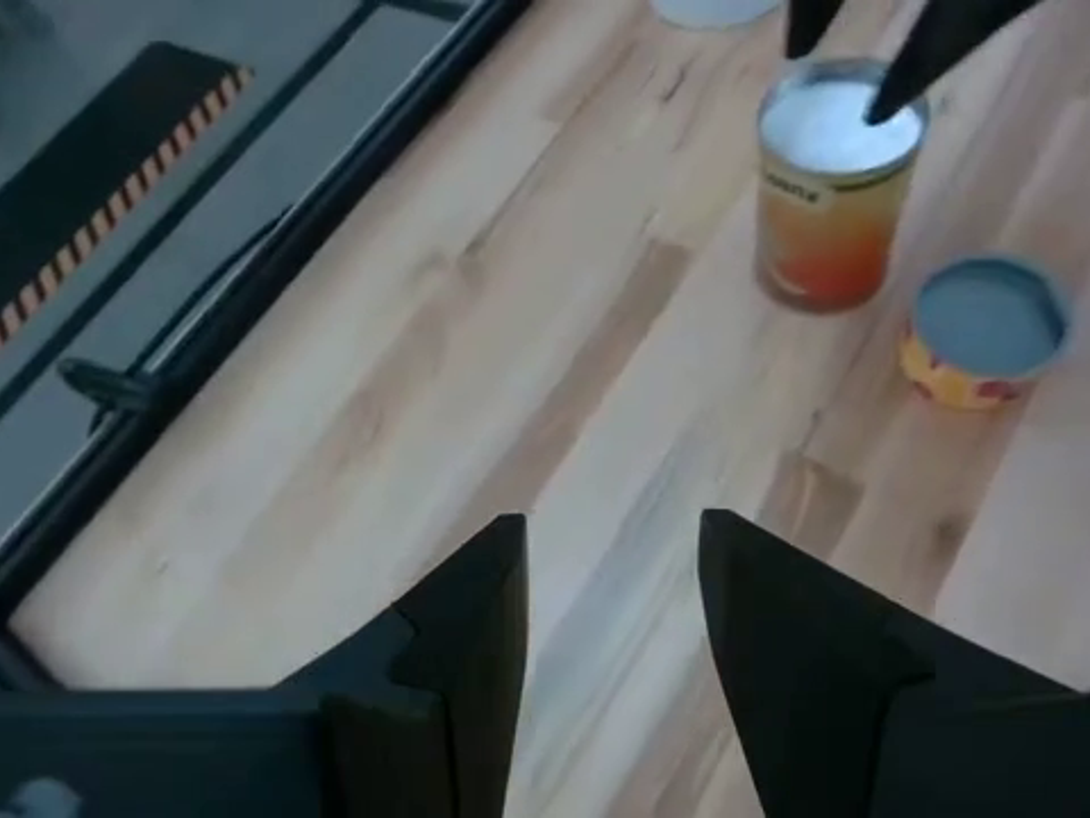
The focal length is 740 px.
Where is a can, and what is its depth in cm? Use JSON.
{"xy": [836, 160], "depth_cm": 29.7}
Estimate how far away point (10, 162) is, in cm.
220.4
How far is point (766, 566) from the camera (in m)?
0.084
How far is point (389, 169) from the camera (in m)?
0.502
